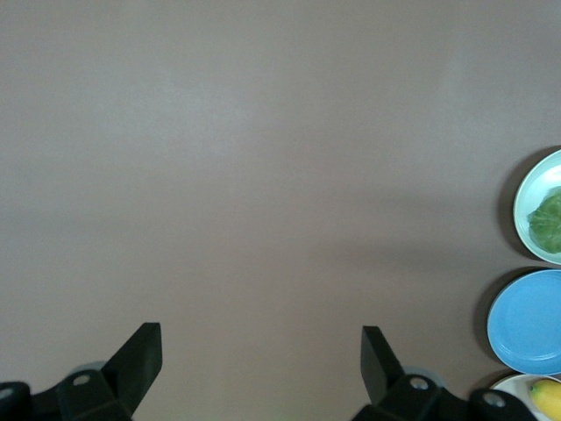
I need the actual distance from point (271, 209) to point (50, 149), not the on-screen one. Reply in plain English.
Looks like 36.0 centimetres.

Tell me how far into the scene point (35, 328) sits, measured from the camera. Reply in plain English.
Somewhere near 59.9 centimetres.

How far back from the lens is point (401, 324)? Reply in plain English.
That's 58.2 centimetres.

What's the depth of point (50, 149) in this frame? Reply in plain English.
53.0 centimetres.

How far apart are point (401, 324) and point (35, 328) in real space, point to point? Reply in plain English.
Approximately 64.4 centimetres.

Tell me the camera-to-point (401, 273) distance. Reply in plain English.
The depth is 56.3 centimetres.

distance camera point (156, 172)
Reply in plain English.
Estimated at 53.6 centimetres.

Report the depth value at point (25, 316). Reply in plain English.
Its depth is about 59.4 centimetres.

